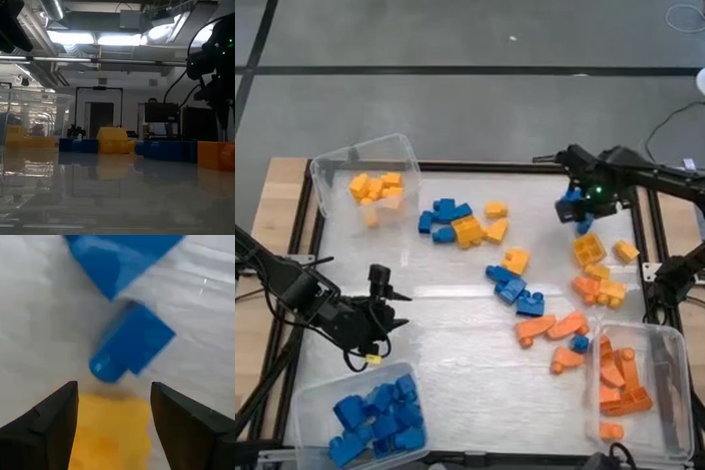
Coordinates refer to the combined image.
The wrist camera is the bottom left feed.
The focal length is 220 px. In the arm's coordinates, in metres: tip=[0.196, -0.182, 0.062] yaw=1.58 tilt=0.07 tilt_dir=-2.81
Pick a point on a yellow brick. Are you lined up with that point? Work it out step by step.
Yellow brick: at (107, 428)
Going straight down, the gripper lands at: (113, 365)
Offset right in the image: about -0.004 m
Offset up in the image: about -0.041 m
Image right, in the arm's axes = (cos(yaw), sin(yaw)) = (cos(1.58), sin(1.58)) = (-0.009, 1.000)
Image up, in the arm's axes = (-sin(yaw), cos(yaw)) = (-1.000, -0.009)
Move = offset right * image right + offset up * image up = -0.004 * (-0.009, 1.000) + (-0.041) * (-1.000, -0.009) = (0.041, -0.004) m
Goal = tip + move = (0.196, -0.182) + (0.041, -0.004) = (0.237, -0.186) m
Length of the move = sqrt(0.041^2 + (-0.004)^2) = 0.041 m
Lined up (within 0.02 m)? 0.041 >= 0.02, so no
